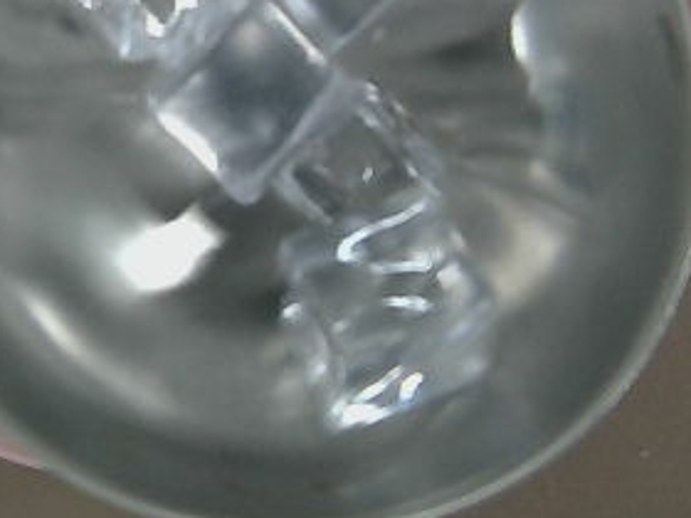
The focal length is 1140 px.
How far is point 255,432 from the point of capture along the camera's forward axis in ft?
0.42

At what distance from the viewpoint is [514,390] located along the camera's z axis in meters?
0.14

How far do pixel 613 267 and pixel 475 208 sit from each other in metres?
0.02

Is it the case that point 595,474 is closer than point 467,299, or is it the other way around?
point 467,299

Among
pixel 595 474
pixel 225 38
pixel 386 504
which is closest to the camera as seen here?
pixel 386 504

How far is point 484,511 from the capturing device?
28.6 centimetres

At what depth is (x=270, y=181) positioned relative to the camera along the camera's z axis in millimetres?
138

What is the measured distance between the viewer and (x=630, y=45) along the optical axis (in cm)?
14.4

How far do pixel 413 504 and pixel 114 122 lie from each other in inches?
2.26

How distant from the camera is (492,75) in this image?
141 mm

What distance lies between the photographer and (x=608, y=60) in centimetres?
14.3

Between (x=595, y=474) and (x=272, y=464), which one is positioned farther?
(x=595, y=474)

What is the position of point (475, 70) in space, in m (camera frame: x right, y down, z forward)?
(0.016, -0.023, 0.141)

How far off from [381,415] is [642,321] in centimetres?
3.4

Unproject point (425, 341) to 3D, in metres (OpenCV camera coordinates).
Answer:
(0.009, 0.009, 0.136)

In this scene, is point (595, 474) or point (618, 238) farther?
point (595, 474)

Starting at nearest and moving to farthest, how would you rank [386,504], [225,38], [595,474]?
[386,504]
[225,38]
[595,474]

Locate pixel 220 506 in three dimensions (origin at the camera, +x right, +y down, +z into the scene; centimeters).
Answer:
(-1.3, 2.5, 11.9)

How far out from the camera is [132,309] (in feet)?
0.43

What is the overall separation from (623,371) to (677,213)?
0.02 meters

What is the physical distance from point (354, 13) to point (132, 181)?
3.4 centimetres

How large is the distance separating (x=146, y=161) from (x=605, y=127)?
0.06 m

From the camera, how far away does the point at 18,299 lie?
0.423 ft
